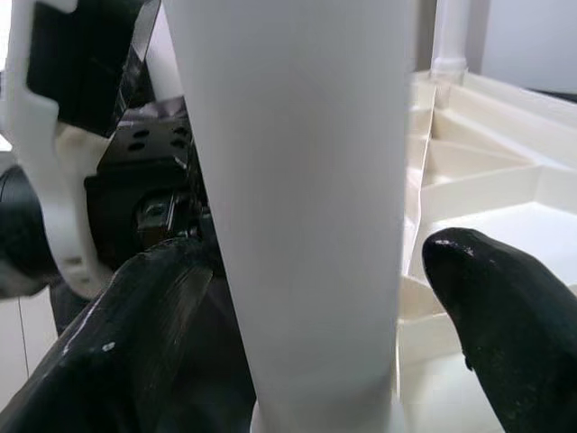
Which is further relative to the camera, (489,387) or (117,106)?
(117,106)

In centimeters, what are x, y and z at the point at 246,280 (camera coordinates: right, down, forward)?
(-0.9, 1.4, 7.4)

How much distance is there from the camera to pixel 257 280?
0.237 feet

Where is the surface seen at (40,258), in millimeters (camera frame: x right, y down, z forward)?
(-80, 15, 117)

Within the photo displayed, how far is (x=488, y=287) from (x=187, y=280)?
62mm

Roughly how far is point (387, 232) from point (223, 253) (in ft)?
0.11

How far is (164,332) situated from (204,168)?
32 mm

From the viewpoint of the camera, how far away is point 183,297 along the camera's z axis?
0.08 metres

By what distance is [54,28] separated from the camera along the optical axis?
0.08 meters

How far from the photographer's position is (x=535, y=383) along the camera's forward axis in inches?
2.38

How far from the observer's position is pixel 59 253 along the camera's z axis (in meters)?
0.11

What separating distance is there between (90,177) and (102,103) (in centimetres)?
2.2

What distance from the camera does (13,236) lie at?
0.373ft

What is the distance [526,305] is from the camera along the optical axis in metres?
0.06

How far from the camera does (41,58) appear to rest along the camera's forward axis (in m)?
0.08

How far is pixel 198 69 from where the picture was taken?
6.0 centimetres

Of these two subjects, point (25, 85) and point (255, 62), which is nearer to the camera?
point (255, 62)

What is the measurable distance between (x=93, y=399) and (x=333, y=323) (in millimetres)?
44

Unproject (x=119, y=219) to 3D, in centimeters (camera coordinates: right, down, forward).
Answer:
(-5.1, 0.3, 10.9)

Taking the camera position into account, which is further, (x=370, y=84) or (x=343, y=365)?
(x=343, y=365)

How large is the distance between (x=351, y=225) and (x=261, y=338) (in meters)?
0.04
